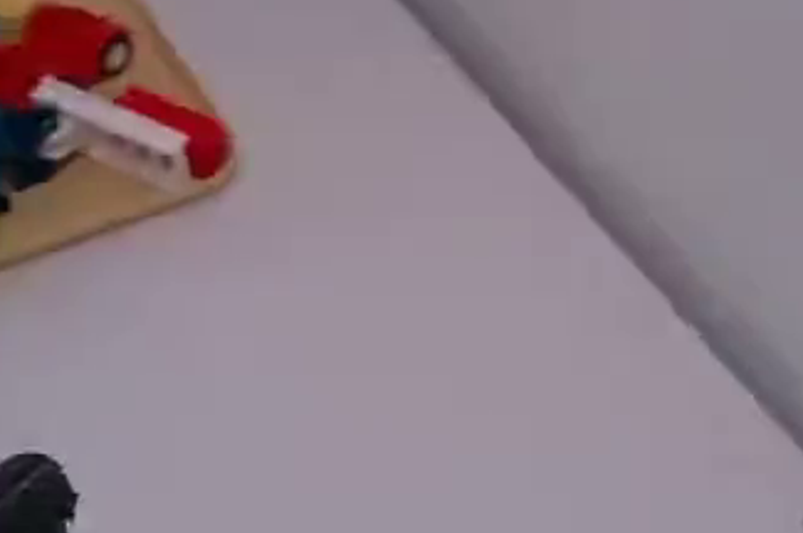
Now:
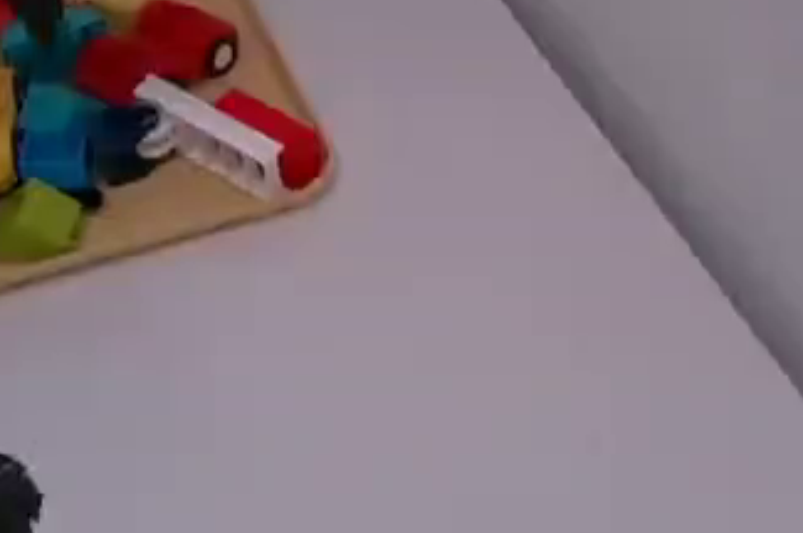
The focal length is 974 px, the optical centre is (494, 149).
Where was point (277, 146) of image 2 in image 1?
[183, 139]
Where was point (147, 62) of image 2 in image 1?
[40, 66]
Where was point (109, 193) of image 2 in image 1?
[15, 196]
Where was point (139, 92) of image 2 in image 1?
[36, 95]
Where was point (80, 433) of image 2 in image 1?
[11, 426]
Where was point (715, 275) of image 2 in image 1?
[605, 229]
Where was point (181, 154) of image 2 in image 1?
[84, 153]
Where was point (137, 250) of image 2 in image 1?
[49, 249]
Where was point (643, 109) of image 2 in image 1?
[528, 81]
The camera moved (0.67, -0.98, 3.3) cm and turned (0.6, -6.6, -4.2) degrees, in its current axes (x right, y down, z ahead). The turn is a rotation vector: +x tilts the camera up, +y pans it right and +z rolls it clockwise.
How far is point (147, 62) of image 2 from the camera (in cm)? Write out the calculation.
In image 1: (40, 66)
Lens distortion: small
Without the rotation = (40, 66) rotated by (-0.6, 6.6, 4.2) degrees = (177, 52)
Disparity in x = 177 - 147 = 30 px
Pixels from centre = 177 - 494 = -317 px
Depth = (focal length * move right - pixels from centre * move ahead) / disparity = (974 * 0.67 - (-317) * 3.3) / 30 = (652.58 - (-1046.1)) / 30 = 1698.68 / 30 = 56.6 cm
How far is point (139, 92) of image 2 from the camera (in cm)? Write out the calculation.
In image 1: (36, 95)
Lens distortion: small
Without the rotation = (36, 95) rotated by (-0.6, 6.6, 4.2) degrees = (171, 80)
Disparity in x = 171 - 139 = 32 px
Pixels from centre = 171 - 494 = -323 px
Depth = (focal length * move right - pixels from centre * move ahead) / disparity = (974 * 0.67 - (-323) * 3.3) / 32 = (652.58 - (-1065.9)) / 32 = 1718.48 / 32 = 53.7 cm
